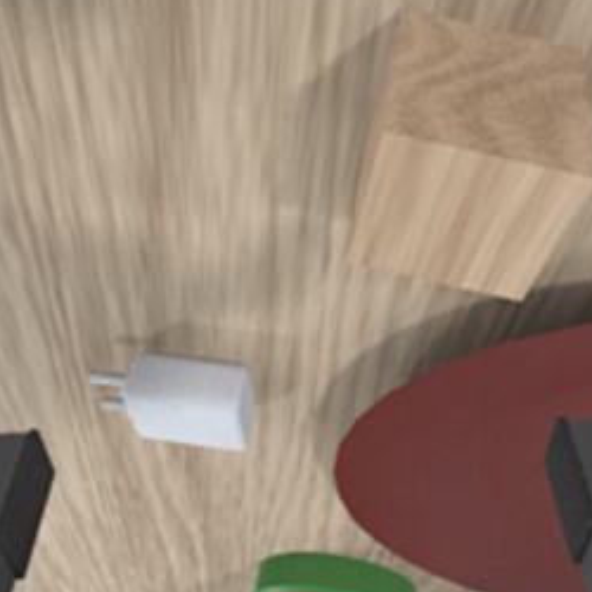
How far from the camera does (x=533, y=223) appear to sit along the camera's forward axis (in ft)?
0.44

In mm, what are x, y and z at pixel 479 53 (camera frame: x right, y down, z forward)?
(35, -46, 137)

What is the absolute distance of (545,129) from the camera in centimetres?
12.7

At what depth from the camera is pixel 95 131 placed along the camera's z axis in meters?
0.19

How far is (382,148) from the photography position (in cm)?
12.5

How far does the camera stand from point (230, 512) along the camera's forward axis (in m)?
0.39

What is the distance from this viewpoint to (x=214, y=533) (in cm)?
41.9

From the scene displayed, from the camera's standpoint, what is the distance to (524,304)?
0.21 m

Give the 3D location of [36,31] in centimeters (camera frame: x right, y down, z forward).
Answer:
(-5.7, -5.8, 16.5)

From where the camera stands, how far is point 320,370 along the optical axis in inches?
10.31

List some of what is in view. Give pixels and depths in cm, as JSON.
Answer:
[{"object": "block", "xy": [472, 157], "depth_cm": 12.3}, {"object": "charger", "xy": [185, 399], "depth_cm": 25.8}]
